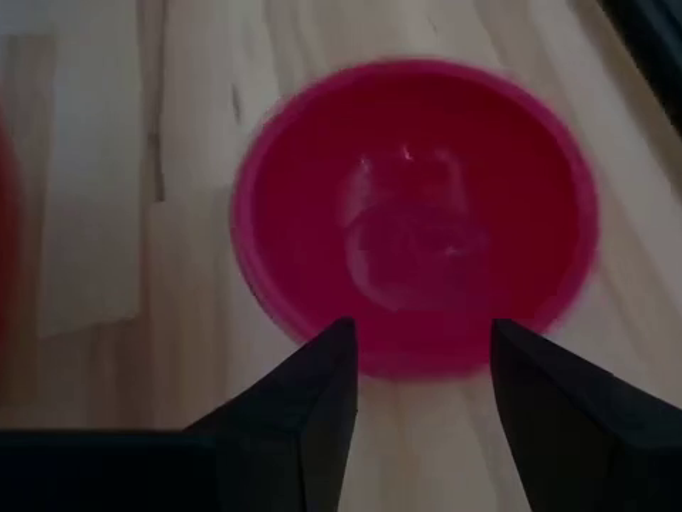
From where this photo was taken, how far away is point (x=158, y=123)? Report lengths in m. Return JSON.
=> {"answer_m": 0.225}
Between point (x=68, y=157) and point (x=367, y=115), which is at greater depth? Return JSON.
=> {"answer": "point (x=68, y=157)"}
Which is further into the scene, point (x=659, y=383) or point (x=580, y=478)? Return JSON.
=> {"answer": "point (x=659, y=383)"}
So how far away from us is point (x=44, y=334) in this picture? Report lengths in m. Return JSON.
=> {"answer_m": 0.186}
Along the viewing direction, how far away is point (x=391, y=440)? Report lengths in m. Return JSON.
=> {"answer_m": 0.157}
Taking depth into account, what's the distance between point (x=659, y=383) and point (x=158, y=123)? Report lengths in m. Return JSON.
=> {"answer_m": 0.238}
